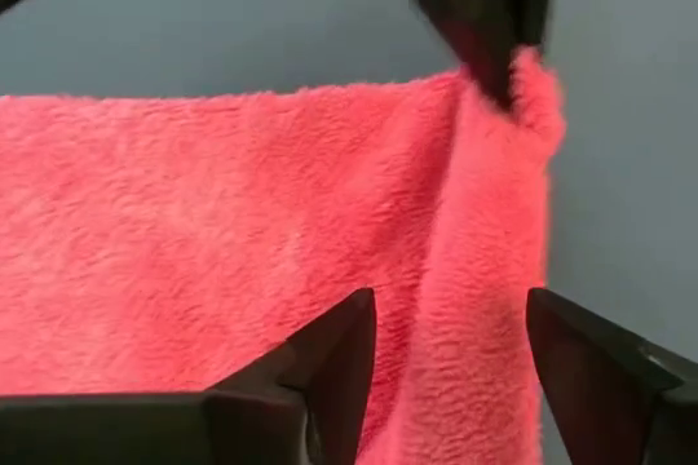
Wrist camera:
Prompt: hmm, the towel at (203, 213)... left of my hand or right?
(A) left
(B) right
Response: (A)

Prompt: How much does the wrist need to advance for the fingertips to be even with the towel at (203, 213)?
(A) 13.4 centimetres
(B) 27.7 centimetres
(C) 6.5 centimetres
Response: (C)

